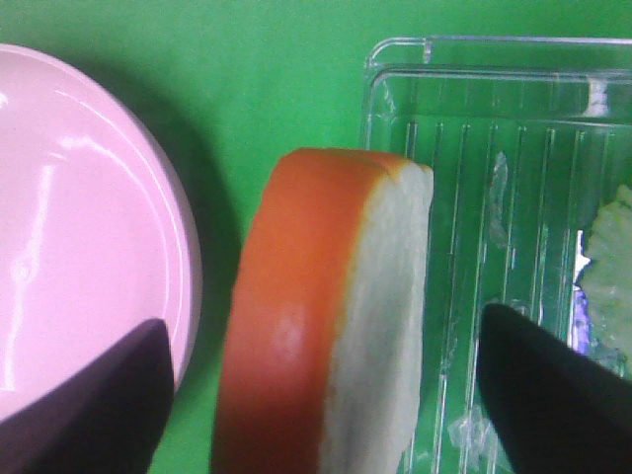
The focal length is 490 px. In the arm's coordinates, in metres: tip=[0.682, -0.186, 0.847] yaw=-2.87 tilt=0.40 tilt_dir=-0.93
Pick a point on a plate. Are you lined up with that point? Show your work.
Plate: at (100, 247)
Spot straight below the gripper: (317, 347)
Gap right in the image ≈ -0.111 m
Gap up in the image ≈ 0.019 m
Image right, in the arm's axes = (cos(yaw), sin(yaw)) = (cos(-2.87), sin(-2.87)) = (-0.963, -0.268)
Image up, in the arm's axes = (-sin(yaw), cos(yaw)) = (0.268, -0.963)
Move = gap right × image right + gap up × image up = -0.111 × (-0.963, -0.268) + 0.019 × (0.268, -0.963) = (0.112, 0.011) m
Goal = tip + move = (0.682, -0.186) + (0.112, 0.011) = (0.794, -0.175) m
Length of the move = √(0.112² + 0.011²) = 0.113 m
Lined up (within 0.02 m)? 0.113 ≥ 0.02, so no
